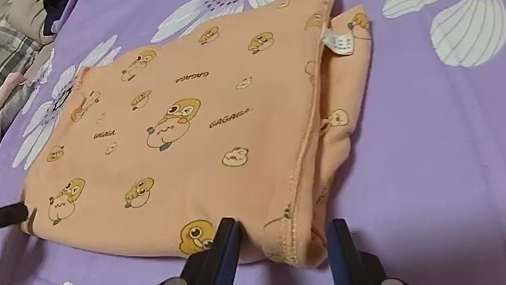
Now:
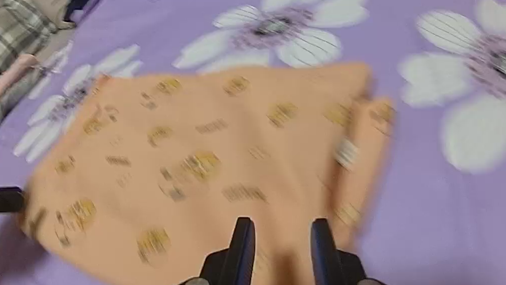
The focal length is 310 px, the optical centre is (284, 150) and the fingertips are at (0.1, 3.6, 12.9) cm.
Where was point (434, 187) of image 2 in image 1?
[428, 87]
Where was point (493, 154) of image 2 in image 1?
[488, 48]
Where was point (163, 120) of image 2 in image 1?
[143, 86]
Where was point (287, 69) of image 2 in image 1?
[257, 8]
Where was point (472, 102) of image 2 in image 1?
[457, 5]
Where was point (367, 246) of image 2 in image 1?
[361, 149]
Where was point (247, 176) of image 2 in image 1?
[229, 107]
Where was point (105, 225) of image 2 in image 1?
[95, 194]
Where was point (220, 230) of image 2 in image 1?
[206, 158]
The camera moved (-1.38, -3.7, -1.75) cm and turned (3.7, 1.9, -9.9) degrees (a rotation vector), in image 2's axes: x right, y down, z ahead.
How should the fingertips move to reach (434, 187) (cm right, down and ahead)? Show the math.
In image 1: (428, 87)
Lens distortion: too large to triangulate
Estimated depth ~ 18.8 cm
Right of the camera ~ 10.0 cm
Down from the camera ~ 2.4 cm
From the fingertips = (right, down, depth) - fingertips = (10.0, 2.4, 18.8) - (0.1, 3.6, 12.9) = (9.9, -1.2, 5.9) cm
Between the fingers? no
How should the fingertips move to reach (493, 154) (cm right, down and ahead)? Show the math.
In image 1: (488, 48)
Lens distortion: too large to triangulate
Estimated depth ~ 18.9 cm
Right of the camera ~ 15.3 cm
Down from the camera ~ 0.3 cm
From the fingertips = (right, down, depth) - fingertips = (15.3, 0.3, 18.9) - (0.1, 3.6, 12.9) = (15.2, -3.3, 6.0) cm
Between the fingers? no
